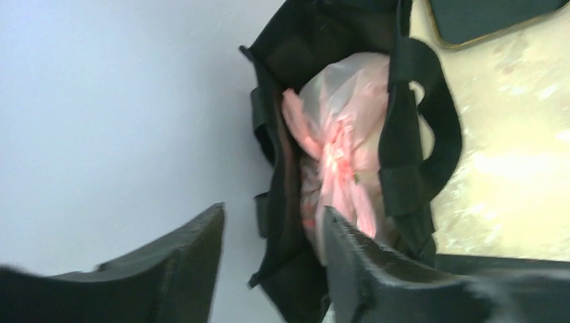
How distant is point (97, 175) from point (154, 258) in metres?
0.160

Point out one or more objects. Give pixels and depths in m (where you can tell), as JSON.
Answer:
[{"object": "knot", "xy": [339, 152]}, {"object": "pink grocery bag", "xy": [356, 84]}, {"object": "black tote bag", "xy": [411, 141], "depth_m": 0.235}]

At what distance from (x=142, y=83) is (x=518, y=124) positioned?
1.710 feet

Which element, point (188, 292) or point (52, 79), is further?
point (52, 79)

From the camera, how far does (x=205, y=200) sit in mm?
297

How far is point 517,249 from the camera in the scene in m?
0.433

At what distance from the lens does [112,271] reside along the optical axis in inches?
2.73

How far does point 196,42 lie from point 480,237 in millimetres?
495

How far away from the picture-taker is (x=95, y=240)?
0.200 metres

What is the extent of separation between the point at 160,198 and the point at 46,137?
9.6cm

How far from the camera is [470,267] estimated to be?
0.458 metres

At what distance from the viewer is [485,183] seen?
1.501ft

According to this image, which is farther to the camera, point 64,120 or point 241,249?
point 241,249

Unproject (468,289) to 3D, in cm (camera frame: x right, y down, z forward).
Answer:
(2.4, 1.6, 3.8)

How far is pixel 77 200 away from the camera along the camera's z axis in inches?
7.54

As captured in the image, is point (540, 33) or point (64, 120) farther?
point (540, 33)

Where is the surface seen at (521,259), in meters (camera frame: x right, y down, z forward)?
(0.350, 0.143, 0.430)

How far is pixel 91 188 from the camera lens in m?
0.199
